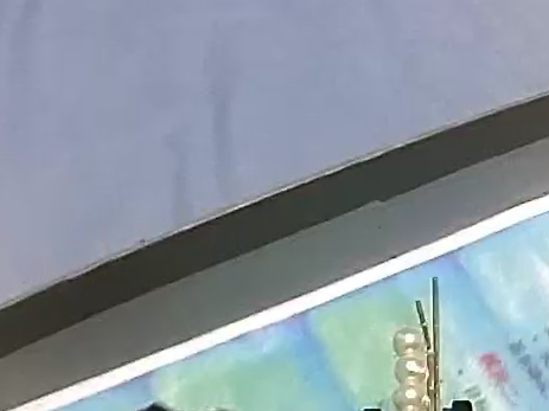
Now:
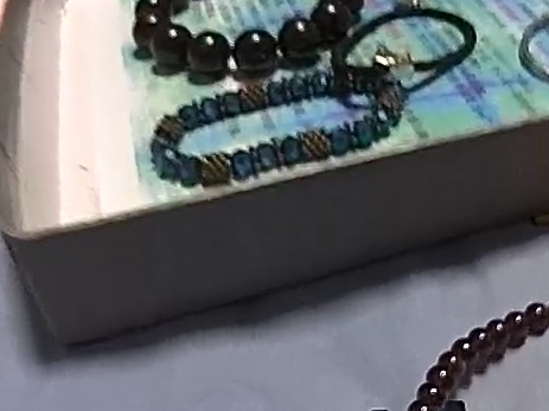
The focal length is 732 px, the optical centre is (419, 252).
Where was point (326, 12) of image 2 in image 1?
out of view
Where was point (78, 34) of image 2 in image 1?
out of view
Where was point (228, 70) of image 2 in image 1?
out of view
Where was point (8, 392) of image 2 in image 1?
out of view
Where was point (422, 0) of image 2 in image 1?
out of view
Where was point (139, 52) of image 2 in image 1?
out of view
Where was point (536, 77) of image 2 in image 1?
out of view
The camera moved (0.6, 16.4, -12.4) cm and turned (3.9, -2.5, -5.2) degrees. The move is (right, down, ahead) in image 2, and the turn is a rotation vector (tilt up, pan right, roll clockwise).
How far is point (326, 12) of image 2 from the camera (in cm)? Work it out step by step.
Same point in image 1: out of view, so can't triangulate
Depth by eye ≈ 23.1 cm
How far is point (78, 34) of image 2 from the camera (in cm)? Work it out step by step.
Same point in image 1: out of view, so can't triangulate
Depth by eye ≈ 24.1 cm
